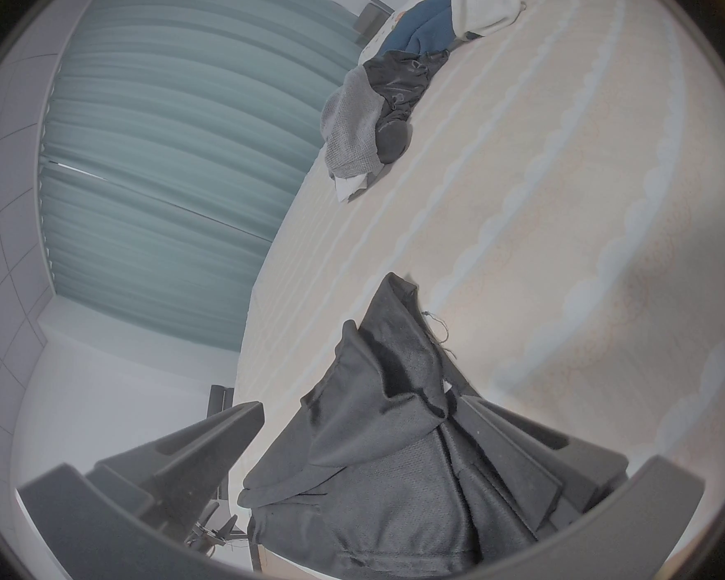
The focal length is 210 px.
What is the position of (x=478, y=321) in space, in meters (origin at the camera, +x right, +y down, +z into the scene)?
(0.073, 0.020, 0.124)

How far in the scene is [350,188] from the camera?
0.322 meters

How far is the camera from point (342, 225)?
357mm

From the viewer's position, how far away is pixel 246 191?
1308mm

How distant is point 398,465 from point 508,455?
3.91 inches

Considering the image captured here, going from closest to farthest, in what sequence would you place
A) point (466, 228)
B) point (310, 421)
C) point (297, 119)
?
point (466, 228), point (310, 421), point (297, 119)

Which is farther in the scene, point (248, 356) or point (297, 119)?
point (297, 119)

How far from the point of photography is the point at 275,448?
0.938 feet

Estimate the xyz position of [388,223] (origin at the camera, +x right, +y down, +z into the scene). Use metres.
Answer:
(0.030, -0.077, 0.243)

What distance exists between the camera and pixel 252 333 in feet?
2.856

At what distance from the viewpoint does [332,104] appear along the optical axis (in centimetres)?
29.2

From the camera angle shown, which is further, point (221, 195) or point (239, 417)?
point (221, 195)

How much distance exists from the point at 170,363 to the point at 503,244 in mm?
2836

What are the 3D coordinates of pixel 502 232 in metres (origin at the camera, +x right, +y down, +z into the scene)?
(0.094, -0.038, 0.126)

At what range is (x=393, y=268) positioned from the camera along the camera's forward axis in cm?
21.0

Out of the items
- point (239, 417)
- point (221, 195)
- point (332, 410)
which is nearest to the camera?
point (239, 417)

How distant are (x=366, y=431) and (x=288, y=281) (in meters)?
0.477

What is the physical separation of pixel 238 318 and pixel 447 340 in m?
2.322

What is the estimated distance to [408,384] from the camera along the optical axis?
139mm

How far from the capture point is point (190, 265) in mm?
1500

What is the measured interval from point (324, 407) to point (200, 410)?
2.526 metres

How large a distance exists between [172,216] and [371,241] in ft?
5.904

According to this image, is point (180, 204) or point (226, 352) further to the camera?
point (226, 352)
